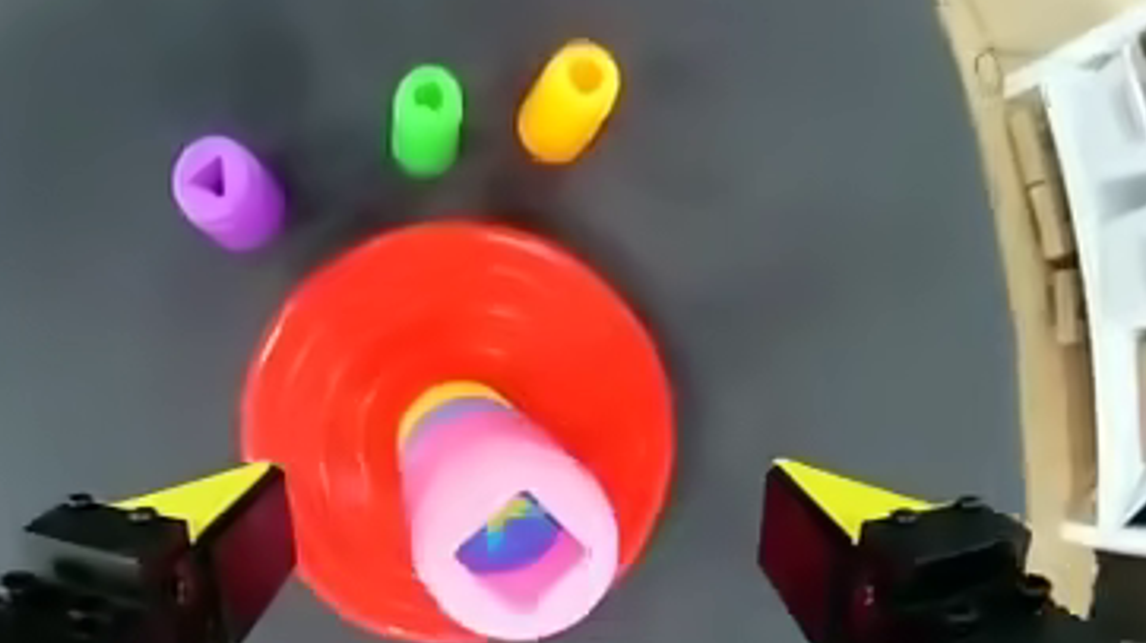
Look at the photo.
i wonder if the orange cylinder near (571, 99) is wider than 4 cm Answer: No.
distance camera the purple cylinder near (226, 194)
Reply in plain English. Answer: I'd estimate 21.1 cm.
